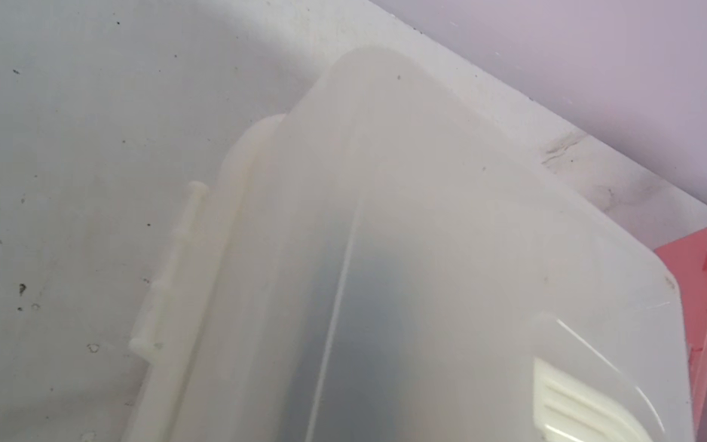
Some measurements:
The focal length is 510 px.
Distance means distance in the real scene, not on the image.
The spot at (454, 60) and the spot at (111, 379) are 30 cm apart.
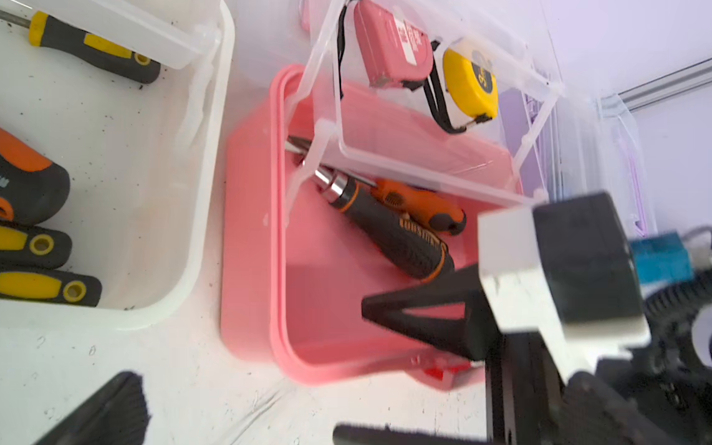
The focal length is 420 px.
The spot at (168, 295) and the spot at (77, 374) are 8 cm apart.
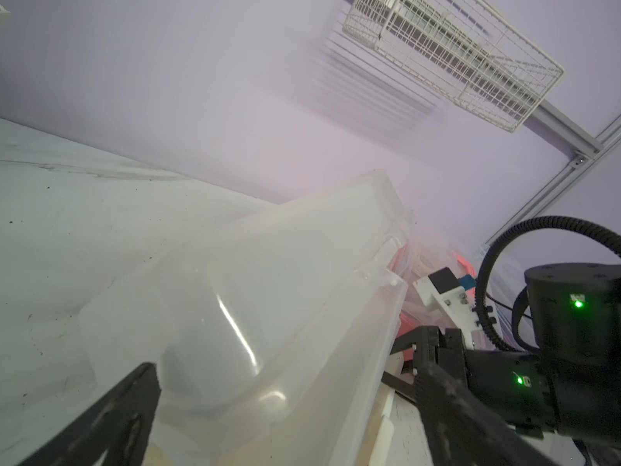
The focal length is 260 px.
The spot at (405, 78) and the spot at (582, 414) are 51 cm apart.
